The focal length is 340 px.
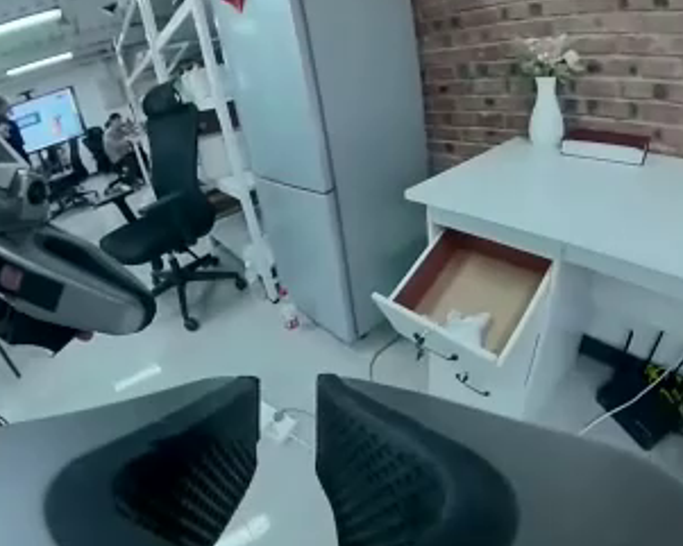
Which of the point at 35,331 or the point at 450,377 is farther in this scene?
the point at 450,377

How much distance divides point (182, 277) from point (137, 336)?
0.421 m

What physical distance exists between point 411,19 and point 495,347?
1.185 m

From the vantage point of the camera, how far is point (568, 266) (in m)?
0.719

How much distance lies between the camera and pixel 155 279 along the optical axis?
2071 mm

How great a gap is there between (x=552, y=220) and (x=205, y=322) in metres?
1.636

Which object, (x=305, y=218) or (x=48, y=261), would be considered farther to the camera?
(x=305, y=218)

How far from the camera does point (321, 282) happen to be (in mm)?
1442

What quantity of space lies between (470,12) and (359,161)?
70.4 cm

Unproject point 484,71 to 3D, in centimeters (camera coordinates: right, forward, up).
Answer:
(55.9, 111.6, 71.7)

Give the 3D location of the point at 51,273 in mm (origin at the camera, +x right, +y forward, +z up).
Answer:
(-164, 156, -7)

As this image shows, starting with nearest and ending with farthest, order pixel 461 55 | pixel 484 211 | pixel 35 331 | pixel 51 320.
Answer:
pixel 51 320 < pixel 35 331 < pixel 484 211 < pixel 461 55

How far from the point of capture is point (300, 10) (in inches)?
32.42

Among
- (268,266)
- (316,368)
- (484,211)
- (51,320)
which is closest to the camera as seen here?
(51,320)

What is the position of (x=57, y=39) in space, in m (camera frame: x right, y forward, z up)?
(-4.616, 3.601, 3.729)

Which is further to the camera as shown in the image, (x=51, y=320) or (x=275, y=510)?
(x=275, y=510)

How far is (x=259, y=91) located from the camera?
1.116m

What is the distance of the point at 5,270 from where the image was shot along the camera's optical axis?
145mm

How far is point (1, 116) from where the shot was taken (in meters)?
3.075

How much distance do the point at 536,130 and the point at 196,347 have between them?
1692 millimetres

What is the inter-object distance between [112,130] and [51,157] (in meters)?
1.054

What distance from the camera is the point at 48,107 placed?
3402 millimetres

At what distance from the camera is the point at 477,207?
75.7cm
